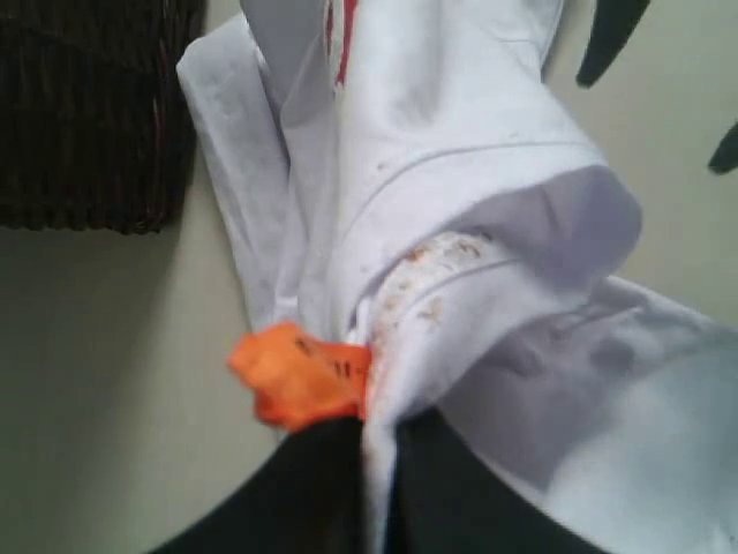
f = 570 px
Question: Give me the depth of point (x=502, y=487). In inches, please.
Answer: 2.8 inches

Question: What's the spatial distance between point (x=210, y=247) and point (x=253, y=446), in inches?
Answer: 5.7 inches

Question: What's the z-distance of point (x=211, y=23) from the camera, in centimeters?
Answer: 42.1 centimeters

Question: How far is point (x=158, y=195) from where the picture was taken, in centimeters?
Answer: 40.2 centimeters

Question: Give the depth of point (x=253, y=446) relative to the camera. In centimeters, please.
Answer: 39.9 centimeters

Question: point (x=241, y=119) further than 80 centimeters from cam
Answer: No

